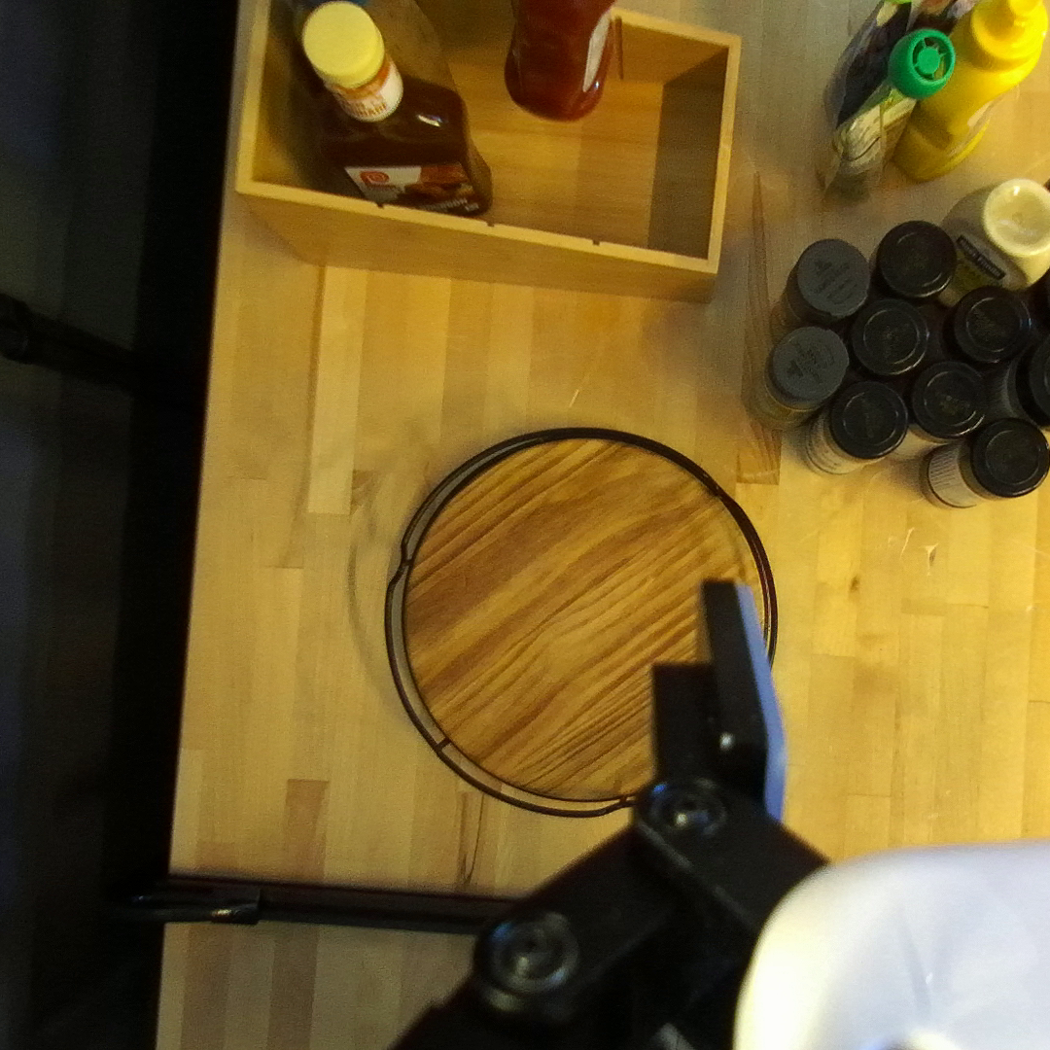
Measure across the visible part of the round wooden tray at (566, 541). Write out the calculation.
Actual size ≈ 24.5 cm
Opposite edges: (434, 748), (699, 468)
Size in the image = sqrt((699 - 434)^2 + (748 - 468)^2) = 386 px
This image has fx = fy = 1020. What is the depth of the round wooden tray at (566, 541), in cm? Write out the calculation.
Distance from the camera = focal length * actual size / size in the image = 1020 * 24.5 / 386 = 64.7 cm
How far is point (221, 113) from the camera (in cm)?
96.7
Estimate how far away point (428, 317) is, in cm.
67.9
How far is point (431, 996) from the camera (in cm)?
66.7
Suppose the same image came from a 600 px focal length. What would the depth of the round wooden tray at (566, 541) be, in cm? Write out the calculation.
Distance from the camera = focal length * actual size / size in the image = 600 * 24.5 / 386 = 38.1 cm
